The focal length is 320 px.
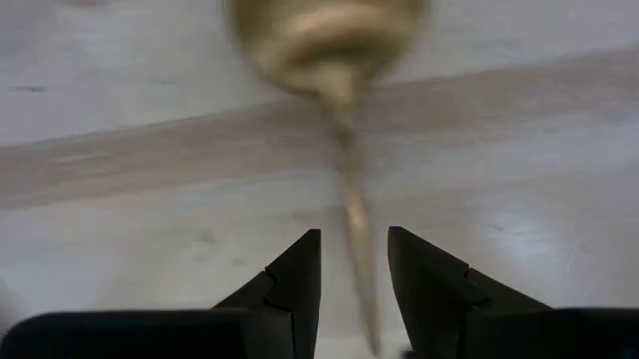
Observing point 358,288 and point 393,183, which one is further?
point 358,288

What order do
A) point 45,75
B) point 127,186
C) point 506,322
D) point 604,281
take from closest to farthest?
1. point 506,322
2. point 45,75
3. point 127,186
4. point 604,281

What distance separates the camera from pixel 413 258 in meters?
0.082

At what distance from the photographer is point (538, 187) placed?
0.481 ft

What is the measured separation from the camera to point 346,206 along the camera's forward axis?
0.486ft

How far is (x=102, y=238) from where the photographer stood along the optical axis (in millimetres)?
153

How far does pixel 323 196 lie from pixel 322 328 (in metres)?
0.107

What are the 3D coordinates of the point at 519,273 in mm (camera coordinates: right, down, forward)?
(113, 52, 183)

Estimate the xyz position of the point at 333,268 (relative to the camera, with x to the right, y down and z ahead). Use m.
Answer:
(0.006, 0.046, 0.173)

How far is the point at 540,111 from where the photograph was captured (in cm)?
12.4

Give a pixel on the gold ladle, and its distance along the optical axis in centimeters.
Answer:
(321,45), 10.3 centimeters

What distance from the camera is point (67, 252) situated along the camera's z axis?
0.157 m

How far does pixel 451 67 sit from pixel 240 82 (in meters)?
0.075

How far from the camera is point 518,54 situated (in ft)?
0.365

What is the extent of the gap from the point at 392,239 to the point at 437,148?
0.052 meters

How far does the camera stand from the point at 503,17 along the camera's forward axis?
0.104 m

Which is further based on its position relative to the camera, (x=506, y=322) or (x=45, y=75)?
(x=45, y=75)

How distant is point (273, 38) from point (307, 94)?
0.073 feet
